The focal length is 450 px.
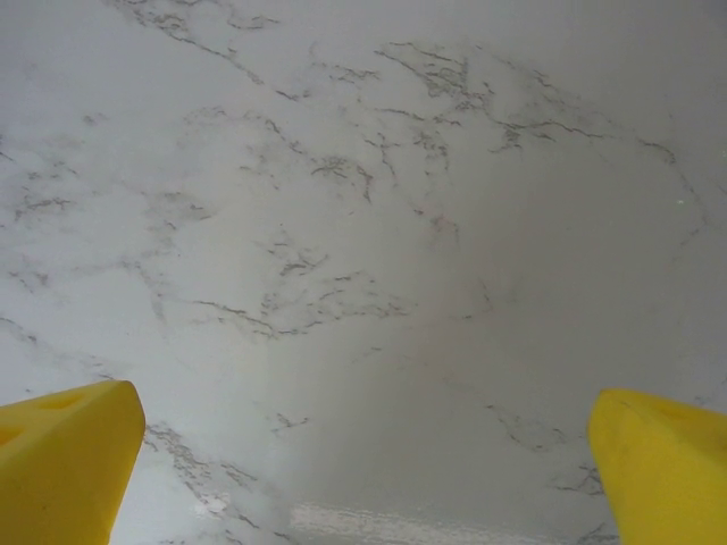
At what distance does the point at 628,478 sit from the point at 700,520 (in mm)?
17

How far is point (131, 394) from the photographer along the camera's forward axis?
9.2cm

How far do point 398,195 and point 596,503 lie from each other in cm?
15.3

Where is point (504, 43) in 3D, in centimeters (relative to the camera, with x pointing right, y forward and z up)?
(5.9, 18.1, 9.3)

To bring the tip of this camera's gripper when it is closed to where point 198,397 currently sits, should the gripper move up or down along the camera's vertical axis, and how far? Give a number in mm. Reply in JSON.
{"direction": "down", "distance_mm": 20}

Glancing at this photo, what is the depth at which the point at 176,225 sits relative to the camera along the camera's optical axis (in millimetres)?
173

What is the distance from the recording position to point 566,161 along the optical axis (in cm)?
18.3

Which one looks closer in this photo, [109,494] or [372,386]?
[109,494]

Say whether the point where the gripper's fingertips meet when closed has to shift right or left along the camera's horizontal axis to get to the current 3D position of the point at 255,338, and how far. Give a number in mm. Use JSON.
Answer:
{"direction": "left", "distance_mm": 43}

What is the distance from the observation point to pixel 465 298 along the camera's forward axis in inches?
7.11

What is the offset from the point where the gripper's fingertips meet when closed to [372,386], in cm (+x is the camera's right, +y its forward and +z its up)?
(0.3, 8.3, -1.7)

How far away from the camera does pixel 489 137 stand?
18.1 cm

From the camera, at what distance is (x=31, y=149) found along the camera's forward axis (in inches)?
6.68

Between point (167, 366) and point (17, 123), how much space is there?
0.360ft

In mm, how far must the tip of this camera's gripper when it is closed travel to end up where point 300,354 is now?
85

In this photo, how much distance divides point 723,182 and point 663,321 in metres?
0.07

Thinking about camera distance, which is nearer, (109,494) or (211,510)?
(109,494)

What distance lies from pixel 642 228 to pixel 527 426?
9.6cm

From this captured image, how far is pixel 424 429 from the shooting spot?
0.18 m

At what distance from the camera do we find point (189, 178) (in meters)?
0.17

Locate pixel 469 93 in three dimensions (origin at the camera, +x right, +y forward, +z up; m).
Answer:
(0.044, 0.180, 0.072)

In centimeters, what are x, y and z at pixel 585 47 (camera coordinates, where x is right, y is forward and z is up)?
(9.3, 18.3, 9.3)

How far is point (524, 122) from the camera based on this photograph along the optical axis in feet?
0.60

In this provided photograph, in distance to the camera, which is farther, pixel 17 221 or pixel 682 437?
pixel 17 221

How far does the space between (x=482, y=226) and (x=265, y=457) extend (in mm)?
127
